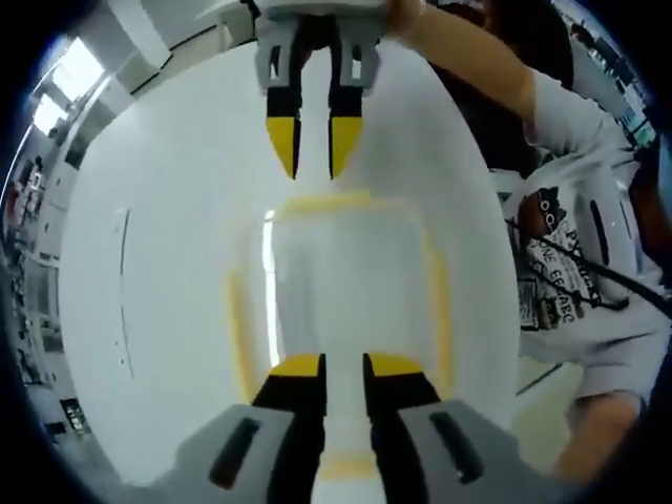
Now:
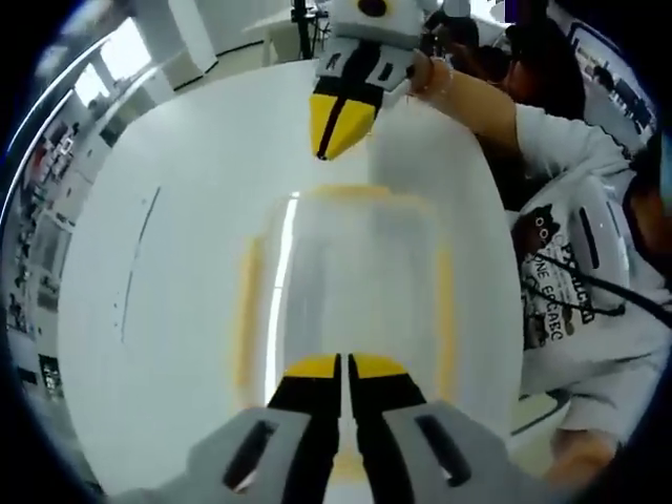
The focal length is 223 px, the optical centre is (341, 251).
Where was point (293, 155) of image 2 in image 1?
[260, 162]
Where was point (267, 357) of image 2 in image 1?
hidden
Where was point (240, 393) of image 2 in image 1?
hidden
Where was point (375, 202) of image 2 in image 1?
[356, 209]
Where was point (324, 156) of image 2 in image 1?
moved
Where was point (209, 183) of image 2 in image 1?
[177, 205]
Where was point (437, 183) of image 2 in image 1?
[422, 178]
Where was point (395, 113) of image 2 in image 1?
[369, 96]
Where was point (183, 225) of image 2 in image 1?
[160, 256]
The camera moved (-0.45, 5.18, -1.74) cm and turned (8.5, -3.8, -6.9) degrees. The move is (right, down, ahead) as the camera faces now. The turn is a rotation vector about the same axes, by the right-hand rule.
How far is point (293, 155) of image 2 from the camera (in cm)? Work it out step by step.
Same point in image 1: (260, 162)
Lens distortion: too large to triangulate
Estimated depth ≈ 29.4 cm
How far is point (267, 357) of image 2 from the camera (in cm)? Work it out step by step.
Same point in image 1: hidden, so can't triangulate
Estimated depth ≈ 20.0 cm
